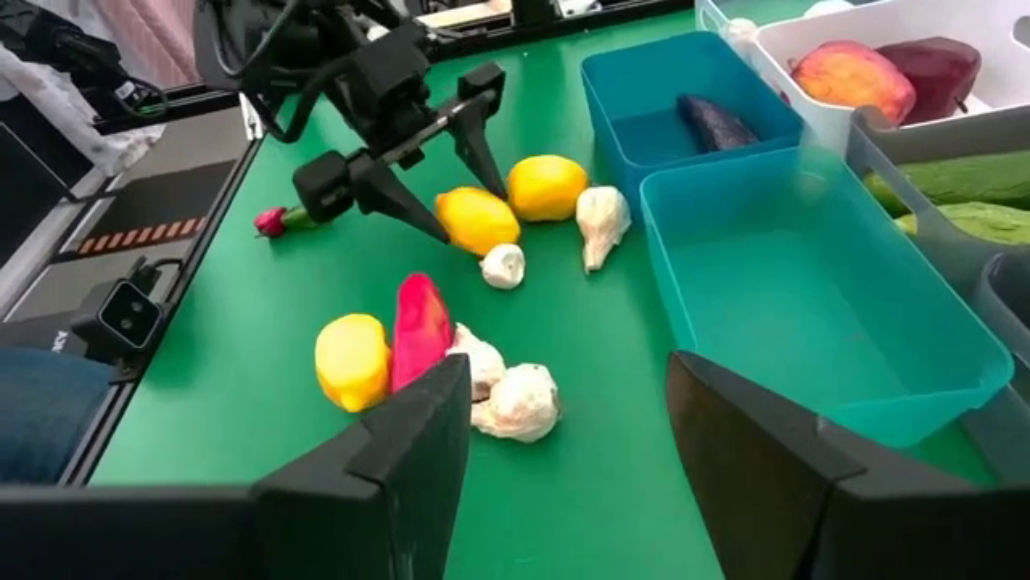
Determine whether the lemon @ (549, 182) is narrower than 100mm. True or false?
Answer: True.
Measure how far the lemon @ (549, 182) and the teal basket @ (810, 300) are from each other. Reply in plain English.
Answer: I'd say 200mm.
